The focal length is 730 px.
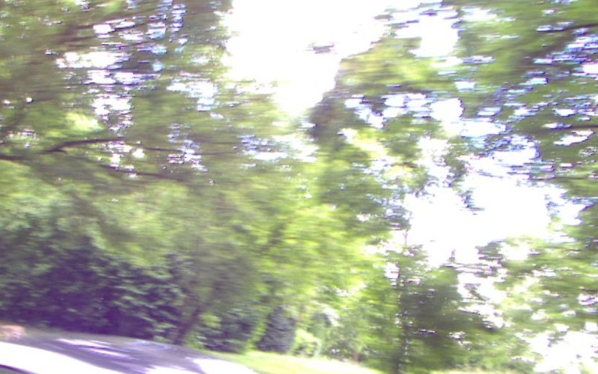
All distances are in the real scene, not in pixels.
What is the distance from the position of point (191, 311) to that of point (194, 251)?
59.5 inches

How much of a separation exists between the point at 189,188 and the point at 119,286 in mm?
9668

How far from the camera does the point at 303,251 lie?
14499 mm

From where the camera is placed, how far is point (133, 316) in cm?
1725

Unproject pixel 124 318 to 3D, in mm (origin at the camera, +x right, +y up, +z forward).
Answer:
(-4288, -3048, 17327)

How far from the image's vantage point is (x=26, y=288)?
1786cm

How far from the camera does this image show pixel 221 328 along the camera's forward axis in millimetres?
17551

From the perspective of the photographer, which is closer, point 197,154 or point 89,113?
point 89,113

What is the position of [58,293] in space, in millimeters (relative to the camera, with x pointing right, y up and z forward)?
(-6078, -2509, 17660)

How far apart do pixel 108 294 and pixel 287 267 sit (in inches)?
195

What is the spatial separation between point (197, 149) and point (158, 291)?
9821 millimetres

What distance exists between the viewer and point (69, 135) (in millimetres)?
9627

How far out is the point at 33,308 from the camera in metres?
17.7

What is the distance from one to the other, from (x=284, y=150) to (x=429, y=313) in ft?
17.6

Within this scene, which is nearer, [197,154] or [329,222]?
[197,154]

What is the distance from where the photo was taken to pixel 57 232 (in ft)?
56.4

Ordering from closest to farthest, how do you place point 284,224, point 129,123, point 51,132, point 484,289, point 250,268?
1. point 129,123
2. point 51,132
3. point 250,268
4. point 484,289
5. point 284,224

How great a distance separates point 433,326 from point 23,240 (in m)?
11.0

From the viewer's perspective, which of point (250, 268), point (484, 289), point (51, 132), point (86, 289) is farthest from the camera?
point (86, 289)

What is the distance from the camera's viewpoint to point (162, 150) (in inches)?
332

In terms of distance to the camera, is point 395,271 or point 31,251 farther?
point 31,251

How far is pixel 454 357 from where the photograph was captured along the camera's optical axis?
12.4 meters

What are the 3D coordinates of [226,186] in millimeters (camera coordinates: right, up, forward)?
(-903, 10, 8978)
